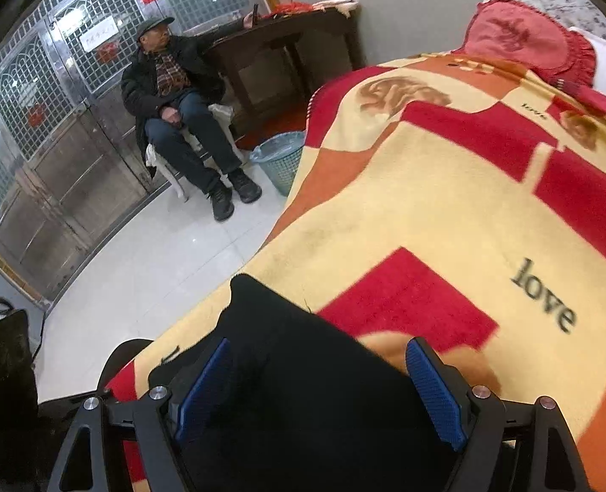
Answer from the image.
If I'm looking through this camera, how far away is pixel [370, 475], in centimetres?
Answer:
7.7 centimetres or so.
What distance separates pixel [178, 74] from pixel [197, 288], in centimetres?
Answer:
It's about 118.7 centimetres.
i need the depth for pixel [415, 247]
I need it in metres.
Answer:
The camera is 0.162 metres from pixel [415, 247].
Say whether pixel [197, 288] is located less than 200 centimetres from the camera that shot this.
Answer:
yes
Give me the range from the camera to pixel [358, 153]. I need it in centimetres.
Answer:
Roughly 33.7 centimetres from the viewpoint.
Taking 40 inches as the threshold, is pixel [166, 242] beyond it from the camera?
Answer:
yes
